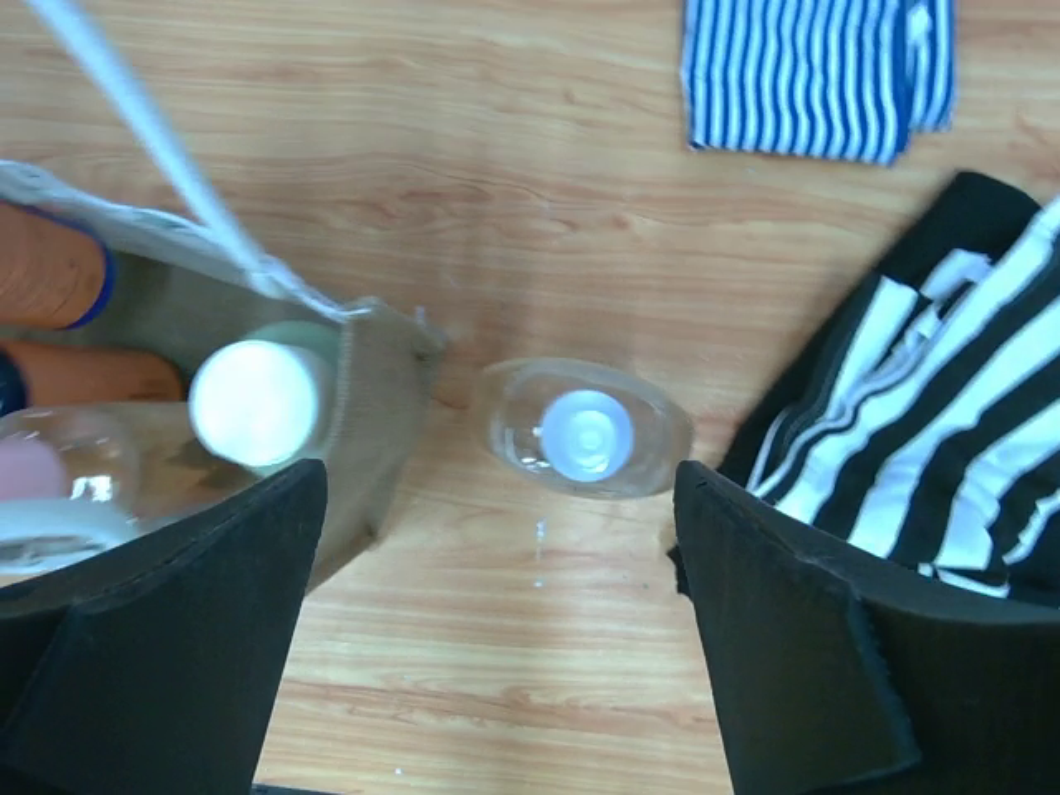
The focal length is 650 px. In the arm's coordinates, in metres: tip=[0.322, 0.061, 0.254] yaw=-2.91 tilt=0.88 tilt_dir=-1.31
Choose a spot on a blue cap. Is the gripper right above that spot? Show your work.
Blue cap: pixel (587, 429)
Going straight down, the gripper lands at: (513, 450)
Gap right in the image ≈ 0.025 m
Gap up in the image ≈ 0.009 m
Image right, in the arm's axes = (cos(yaw), sin(yaw)) = (cos(-2.91), sin(-2.91)) = (-0.973, -0.230)
Image up, in the arm's axes = (-sin(yaw), cos(yaw)) = (0.230, -0.973)
Move = gap right × image right + gap up × image up = 0.025 × (-0.973, -0.230) + 0.009 × (0.230, -0.973) = (-0.022, -0.015) m
Target = tip + move = (0.322, 0.061) + (-0.022, -0.015) = (0.300, 0.046) m
Distance to move = √((-0.022)² + (-0.015)²) = 0.027 m
Lined up (within 0.02 m)? 0.027 ≥ 0.02, so no
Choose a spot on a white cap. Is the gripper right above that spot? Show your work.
White cap: pixel (259, 398)
Going straight down, the gripper lands at: (513, 450)
Gap right in the image ≈ -0.094 m
Gap up in the image ≈ 0.018 m
Image right, in the arm's axes = (cos(yaw), sin(yaw)) = (cos(-2.91), sin(-2.91)) = (-0.973, -0.230)
Image up, in the arm's axes = (-sin(yaw), cos(yaw)) = (0.230, -0.973)
Move = gap right × image right + gap up × image up = -0.094 × (-0.973, -0.230) + 0.018 × (0.230, -0.973) = (0.096, 0.004) m
Target = tip + move = (0.322, 0.061) + (0.096, 0.004) = (0.418, 0.065) m
Distance to move = √(0.096² + 0.004²) = 0.096 m
Lined up (within 0.02 m)? 0.096 ≥ 0.02, so no
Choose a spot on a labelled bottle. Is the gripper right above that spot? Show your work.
Labelled bottle: pixel (57, 269)
Going straight down, the gripper lands at: (513, 450)
Gap right in the image ≈ -0.202 m
Gap up in the image ≈ 0.074 m
Image right, in the arm's axes = (cos(yaw), sin(yaw)) = (cos(-2.91), sin(-2.91)) = (-0.973, -0.230)
Image up, in the arm's axes = (-sin(yaw), cos(yaw)) = (0.230, -0.973)
Move = gap right × image right + gap up × image up = -0.202 × (-0.973, -0.230) + 0.074 × (0.230, -0.973) = (0.214, -0.026) m
Target = tip + move = (0.322, 0.061) + (0.214, -0.026) = (0.536, 0.035) m
Distance to move = √(0.214² + (-0.026)²) = 0.216 m
Lined up (within 0.02 m)? 0.216 ≥ 0.02, so no
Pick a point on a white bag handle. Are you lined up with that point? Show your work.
White bag handle: pixel (270, 277)
Going straight down, the gripper lands at: (513, 450)
Gap right in the image ≈ -0.094 m
Gap up in the image ≈ 0.064 m
Image right, in the arm's axes = (cos(yaw), sin(yaw)) = (cos(-2.91), sin(-2.91)) = (-0.973, -0.230)
Image up, in the arm's axes = (-sin(yaw), cos(yaw)) = (0.230, -0.973)
Move = gap right × image right + gap up × image up = -0.094 × (-0.973, -0.230) + 0.064 × (0.230, -0.973) = (0.106, -0.041) m
Target = tip + move = (0.322, 0.061) + (0.106, -0.041) = (0.428, 0.020) m
Distance to move = √(0.106² + (-0.041)²) = 0.114 m
Lined up (within 0.02 m)? 0.114 ≥ 0.02, so no
